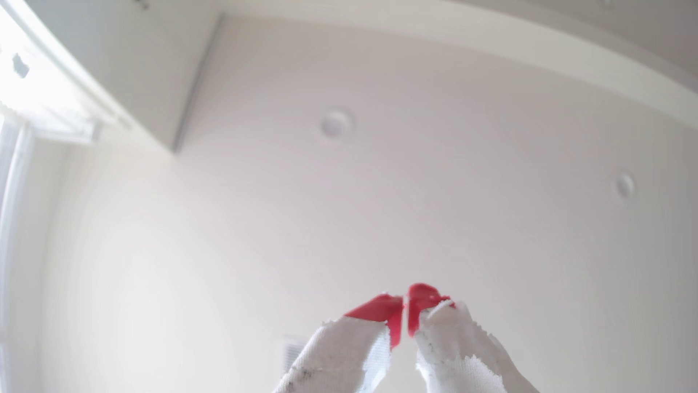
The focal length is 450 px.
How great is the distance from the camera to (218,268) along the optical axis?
21.77 inches

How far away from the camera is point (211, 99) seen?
23.20 inches

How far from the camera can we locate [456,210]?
57.3 centimetres

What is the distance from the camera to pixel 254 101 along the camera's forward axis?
0.590 metres

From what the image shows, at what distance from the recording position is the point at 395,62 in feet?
1.989

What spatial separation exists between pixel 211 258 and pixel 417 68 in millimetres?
384

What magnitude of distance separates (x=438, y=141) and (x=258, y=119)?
9.62 inches

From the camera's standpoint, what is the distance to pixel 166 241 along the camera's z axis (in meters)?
0.557

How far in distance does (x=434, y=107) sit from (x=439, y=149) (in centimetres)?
6.0

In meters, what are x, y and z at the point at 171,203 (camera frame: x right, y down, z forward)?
(-0.267, -0.003, 0.566)

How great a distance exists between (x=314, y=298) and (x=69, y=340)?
1.382 feet

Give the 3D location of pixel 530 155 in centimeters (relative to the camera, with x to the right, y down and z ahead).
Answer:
(23.0, -7.0, 58.9)

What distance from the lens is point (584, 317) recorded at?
21.70 inches

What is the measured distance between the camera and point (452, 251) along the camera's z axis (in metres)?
0.564

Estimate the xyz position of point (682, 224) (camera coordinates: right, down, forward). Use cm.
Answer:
(54.4, 3.2, 58.1)

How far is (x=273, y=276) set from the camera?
553 mm

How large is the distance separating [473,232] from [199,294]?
0.367 meters

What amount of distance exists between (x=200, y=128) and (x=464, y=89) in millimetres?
373
